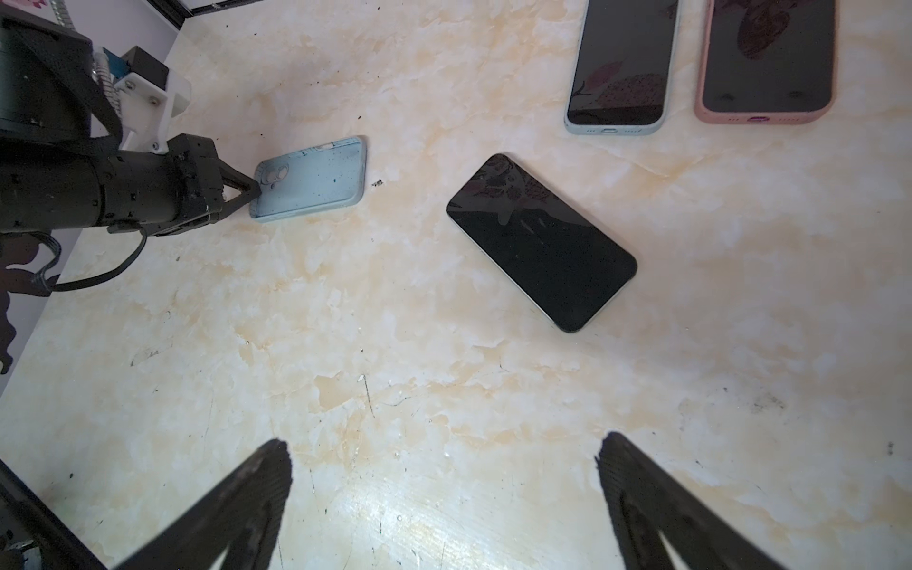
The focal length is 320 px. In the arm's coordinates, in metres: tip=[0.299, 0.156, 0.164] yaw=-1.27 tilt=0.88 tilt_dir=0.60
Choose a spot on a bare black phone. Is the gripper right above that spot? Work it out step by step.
Bare black phone: at (540, 241)
Where the gripper would land: (511, 421)
Error right in the image ≈ 0.034 m
Error up in the image ≈ 0.121 m
Image right, in the arm's axes = (cos(yaw), sin(yaw)) = (cos(-1.27), sin(-1.27)) = (0.296, -0.955)
Image up, in the arm's axes = (-sin(yaw), cos(yaw)) = (0.955, 0.296)
Move = error right × image right + error up × image up = 0.034 × (0.296, -0.955) + 0.121 × (0.955, 0.296) = (0.126, 0.003) m
Goal = tip + move = (0.299, 0.156) + (0.126, 0.003) = (0.425, 0.159) m
Distance to move = √(0.126² + 0.003²) = 0.126 m
Lined up (within 0.02 m)? 0.126 ≥ 0.02, so no
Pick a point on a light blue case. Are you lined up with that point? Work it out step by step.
Light blue case: at (318, 181)
Where the gripper would land: (511, 421)
Error right in the image ≈ -0.190 m
Error up in the image ≈ 0.228 m
Image right, in the arm's axes = (cos(yaw), sin(yaw)) = (cos(-1.27), sin(-1.27)) = (0.296, -0.955)
Image up, in the arm's axes = (-sin(yaw), cos(yaw)) = (0.955, 0.296)
Move = error right × image right + error up × image up = -0.190 × (0.296, -0.955) + 0.228 × (0.955, 0.296) = (0.161, 0.249) m
Goal = tip + move = (0.299, 0.156) + (0.161, 0.249) = (0.460, 0.405) m
Distance to move = √(0.161² + 0.249²) = 0.297 m
Lined up (within 0.02 m)? 0.297 ≥ 0.02, so no
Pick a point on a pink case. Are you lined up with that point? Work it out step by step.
Pink case: at (767, 60)
Where the gripper would land: (511, 421)
Error right in the image ≈ 0.204 m
Error up in the image ≈ 0.225 m
Image right, in the arm's axes = (cos(yaw), sin(yaw)) = (cos(-1.27), sin(-1.27)) = (0.296, -0.955)
Image up, in the arm's axes = (-sin(yaw), cos(yaw)) = (0.955, 0.296)
Move = error right × image right + error up × image up = 0.204 × (0.296, -0.955) + 0.225 × (0.955, 0.296) = (0.275, -0.128) m
Goal = tip + move = (0.299, 0.156) + (0.275, -0.128) = (0.574, 0.028) m
Distance to move = √(0.275² + (-0.128)²) = 0.303 m
Lined up (within 0.02 m)? 0.303 ≥ 0.02, so no
